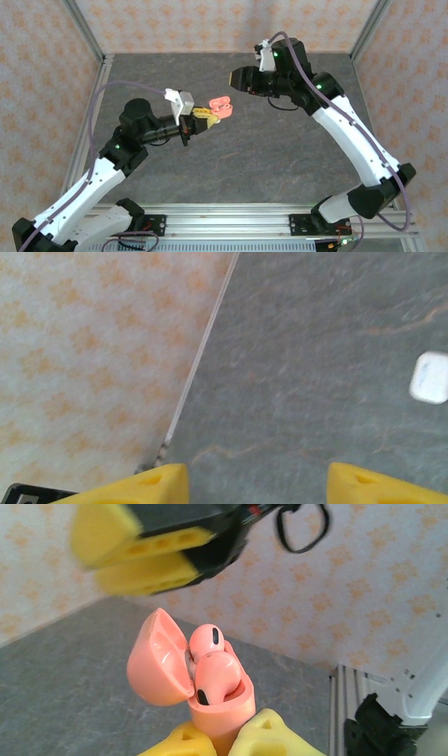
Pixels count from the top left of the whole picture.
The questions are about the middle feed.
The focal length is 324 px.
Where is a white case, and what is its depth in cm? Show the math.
Pixel: (435, 377)
Edge pixels: (426, 403), (441, 353)
Span in the image = sqrt((441 - 426)^2 + (403 - 353)^2) = 52 px
True span: about 6.2 cm
Depth = focal length * true span / span in the image = 324 * 6.2 / 52 = 38.6 cm
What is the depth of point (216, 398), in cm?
65.9
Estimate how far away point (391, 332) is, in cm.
45.0
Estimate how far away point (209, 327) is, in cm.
75.0
